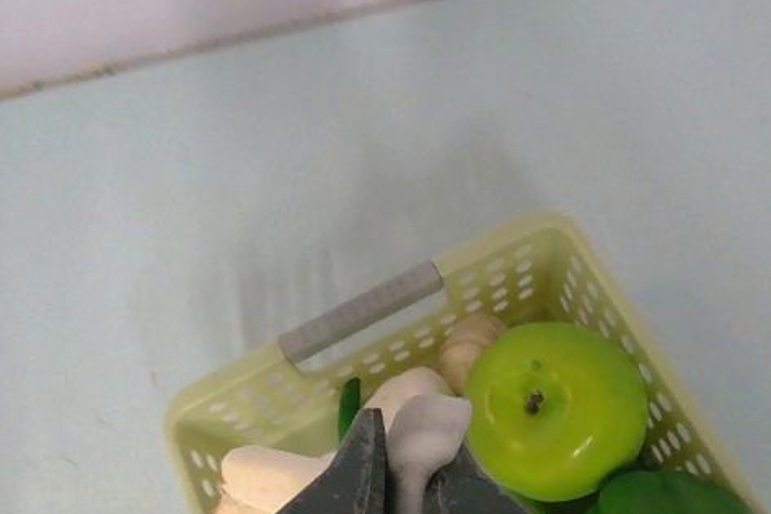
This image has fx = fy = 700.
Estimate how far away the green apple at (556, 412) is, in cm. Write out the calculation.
Actual size: about 7.1 cm
Opposite edges: (494, 344), (611, 472)
Size in pixels = sqrt((611 - 494)^2 + (472 - 344)^2) = 173 px
Depth = focal length * actual size / size in pixels = 700 * 7.1 / 173 = 28.7 cm
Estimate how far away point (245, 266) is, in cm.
43.4
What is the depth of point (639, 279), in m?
0.395
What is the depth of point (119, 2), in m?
0.463
